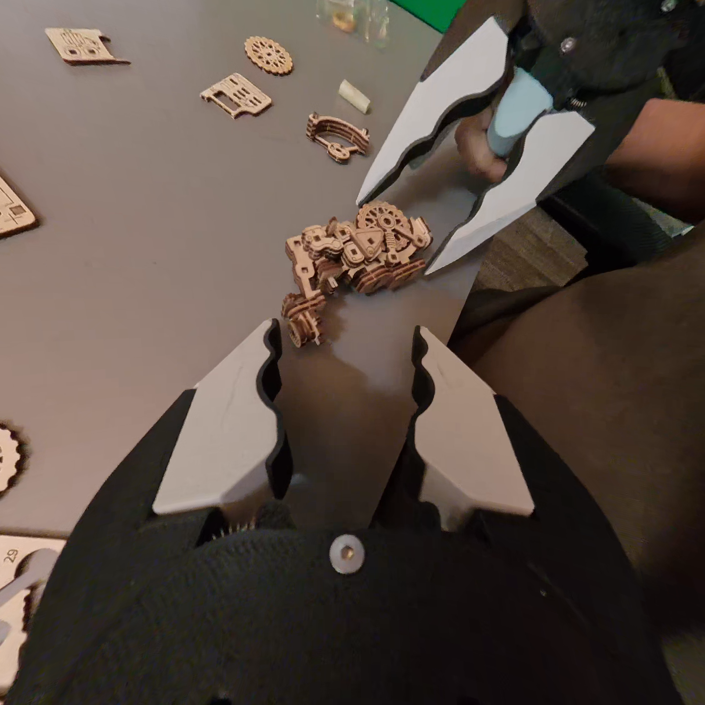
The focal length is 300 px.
Camera-to-point at column 144, row 264 range (inches)? Roughly is fine.
The point at column 144, row 264 sits about 6 inches away.

Depth reading at the point at column 260, row 153 (inches)? Roughly is fine.
Estimated at 7 inches.

Give me the range from the camera to the point at column 603, row 1. Give it in inches. Roughly is fine.
Somewhere near 5 inches.

In this image, which is closer: the point at column 502, row 160 or the point at column 304, row 516?
The closer one is the point at column 304, row 516.

the depth at the point at column 470, row 608 (inches)? Roughly is fine.
I'd estimate 2 inches.

The point at column 282, row 122 is less than 13 inches from camera, true? Reply YES or NO.
YES

Next, the distance between the point at column 144, row 264 and the point at column 282, row 122. Give it in inches. Roughly is fine.
It's about 6 inches.

Judging from the image, how far is the point at column 603, row 1 from the point at column 260, row 153 (inches)? Roughly is fine.
Roughly 7 inches in a straight line.

